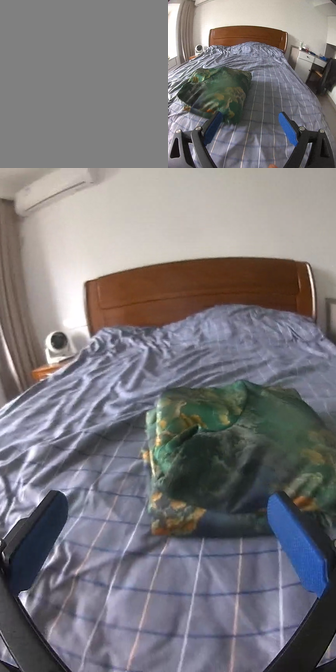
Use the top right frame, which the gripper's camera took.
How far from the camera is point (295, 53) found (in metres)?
1.425

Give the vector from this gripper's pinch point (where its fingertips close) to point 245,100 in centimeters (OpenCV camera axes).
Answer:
(-2.8, 3.0, 23.0)

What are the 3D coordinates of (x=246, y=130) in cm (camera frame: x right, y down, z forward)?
(-1.8, 15.1, 22.9)

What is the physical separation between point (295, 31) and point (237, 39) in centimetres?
137.1

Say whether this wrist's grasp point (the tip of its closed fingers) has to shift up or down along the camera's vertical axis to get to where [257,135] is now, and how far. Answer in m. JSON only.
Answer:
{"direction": "down", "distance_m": 0.118}

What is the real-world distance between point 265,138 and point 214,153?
164 mm

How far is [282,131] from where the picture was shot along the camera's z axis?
23.2cm

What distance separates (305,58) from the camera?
1286mm

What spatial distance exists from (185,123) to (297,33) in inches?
90.27

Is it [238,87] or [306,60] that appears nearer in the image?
[238,87]

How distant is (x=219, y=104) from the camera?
9.33 inches

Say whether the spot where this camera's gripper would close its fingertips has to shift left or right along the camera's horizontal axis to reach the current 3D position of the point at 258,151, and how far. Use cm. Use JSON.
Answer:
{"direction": "right", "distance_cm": 2.4}

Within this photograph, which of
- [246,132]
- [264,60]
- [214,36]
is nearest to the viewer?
[246,132]

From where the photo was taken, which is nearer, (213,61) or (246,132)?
(246,132)

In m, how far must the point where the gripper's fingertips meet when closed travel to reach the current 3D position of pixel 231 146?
0.152

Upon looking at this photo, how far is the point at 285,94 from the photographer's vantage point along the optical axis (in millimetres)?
431

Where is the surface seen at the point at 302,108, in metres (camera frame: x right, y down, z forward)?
(0.265, 0.124, 0.346)

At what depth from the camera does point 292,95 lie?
0.433m

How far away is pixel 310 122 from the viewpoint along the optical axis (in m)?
0.269

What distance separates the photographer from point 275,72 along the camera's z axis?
28.28 inches

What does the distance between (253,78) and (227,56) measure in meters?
0.741

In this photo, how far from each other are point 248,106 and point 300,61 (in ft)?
5.006

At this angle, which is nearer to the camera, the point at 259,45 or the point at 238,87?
the point at 238,87

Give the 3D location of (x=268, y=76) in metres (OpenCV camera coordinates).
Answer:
(0.129, -0.063, 0.626)

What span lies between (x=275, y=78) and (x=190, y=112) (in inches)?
23.17

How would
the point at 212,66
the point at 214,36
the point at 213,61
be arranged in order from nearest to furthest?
the point at 212,66, the point at 213,61, the point at 214,36

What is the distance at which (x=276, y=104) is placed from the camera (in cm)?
34.9
